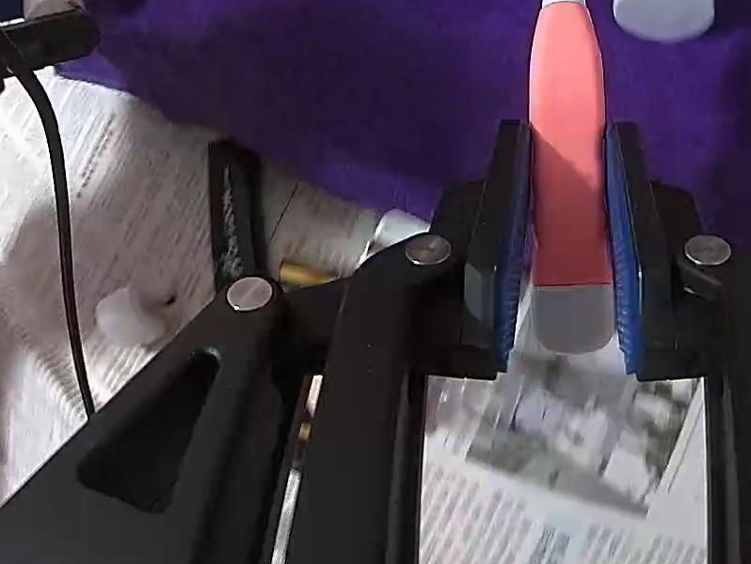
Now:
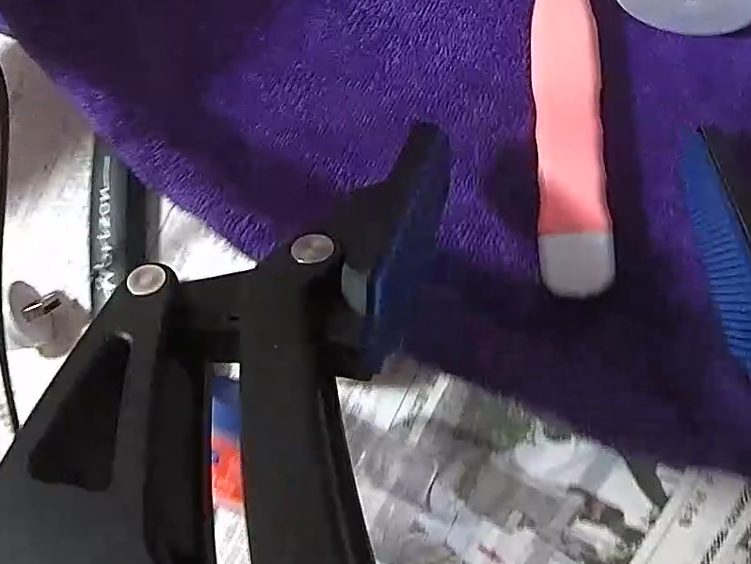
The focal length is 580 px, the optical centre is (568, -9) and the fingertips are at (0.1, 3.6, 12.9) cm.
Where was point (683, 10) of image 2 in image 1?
[660, 22]
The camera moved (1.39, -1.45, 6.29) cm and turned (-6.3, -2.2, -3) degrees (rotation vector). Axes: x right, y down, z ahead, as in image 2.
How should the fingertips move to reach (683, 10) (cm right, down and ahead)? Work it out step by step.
Same point in image 1: (660, 22)
Lens distortion: small
Without the rotation = (660, 22) rotated by (6.3, 2.2, 3) degrees = (683, -36)
Parallax in y = -36 - 10 = -46 px
Pixels from centre = -36 - (-9) = -27 px
Depth = (focal length * move down - pixels from centre * move ahead) / parallax = (580 * (-1.45) - (-27) * 6.29) / (-46) = (-841 - (-169.83)) / (-46) = -671.17 / (-46) = 14.6 cm
Right of the camera = (x - centre x) * depth / focal length = (683 - 568) * 14.6 / 580 = 2.9 cm
Down from the camera = (y - centre y) * depth / focal length = (10 - (-9)) * 14.6 / 580 = 0.5 cm
Offset = (right, down, depth) - fingertips = (2.9, 0.5, 14.6) - (0.1, 3.6, 12.9) = (2.8, -3.1, 1.7) cm
Between the fingers? no
